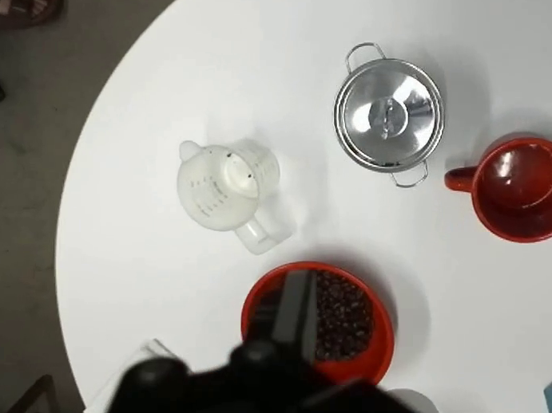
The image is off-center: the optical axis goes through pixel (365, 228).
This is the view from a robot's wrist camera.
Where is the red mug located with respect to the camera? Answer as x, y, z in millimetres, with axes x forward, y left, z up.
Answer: (569, -156, 42)
